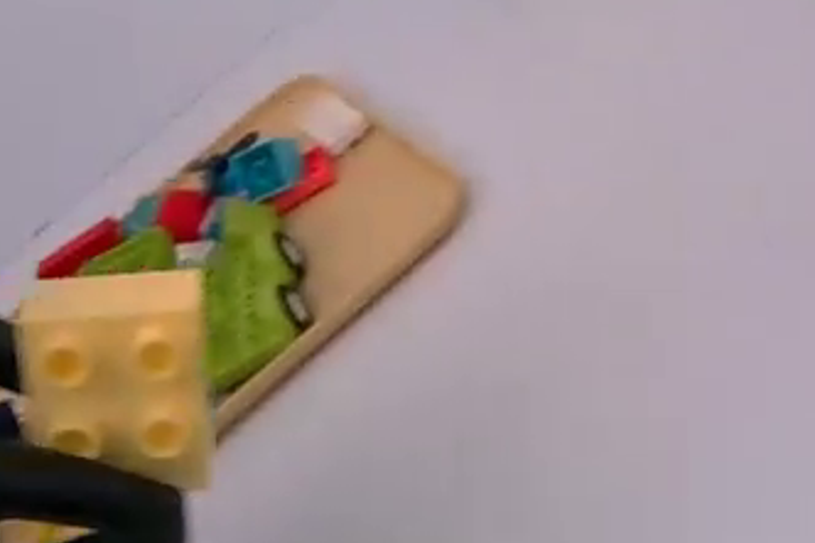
Would the pale yellow block at (109, 345) need a longer hook than the green car at (256, 313) to pull it in to the camera? no
To make more packing room between the gripper and the green car at (256, 313), which direction should the green car at (256, 313) be pushed, as seen from the camera, right or left? left
